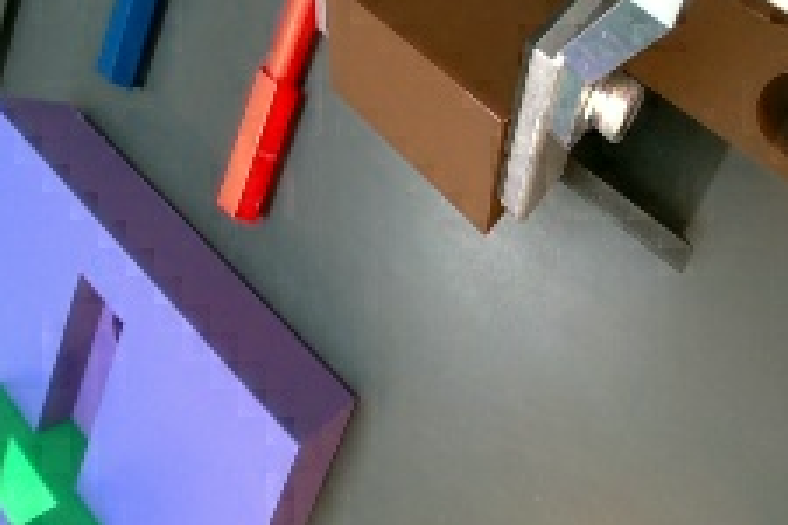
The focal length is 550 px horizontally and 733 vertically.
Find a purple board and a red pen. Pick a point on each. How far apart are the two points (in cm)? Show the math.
Purple board: pixel (215, 432), depth ≈ 23.4 cm
Red pen: pixel (253, 162), depth ≈ 26.5 cm
Offset in the image plane ≈ 8.8 cm
Depth offset = 26.5 − 23.4 = 3.1 cm
Total distance = √(offset in the image plane² + depth offset²) = √(8.8² + 3.1²) = 9.3 cm
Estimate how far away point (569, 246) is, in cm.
22.6
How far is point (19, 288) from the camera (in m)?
0.283
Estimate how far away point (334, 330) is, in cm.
27.1
